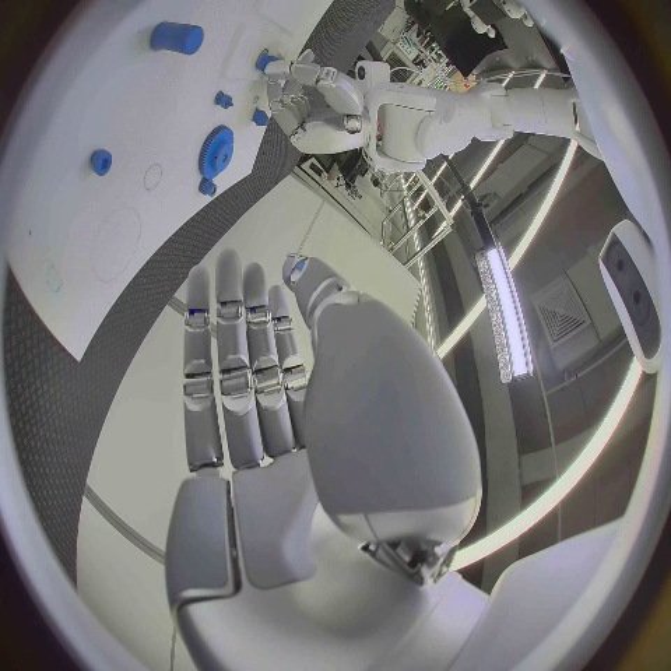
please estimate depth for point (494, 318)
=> 49.1 cm
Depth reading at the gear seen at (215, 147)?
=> 17.1 cm
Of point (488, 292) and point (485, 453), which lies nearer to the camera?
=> point (488, 292)
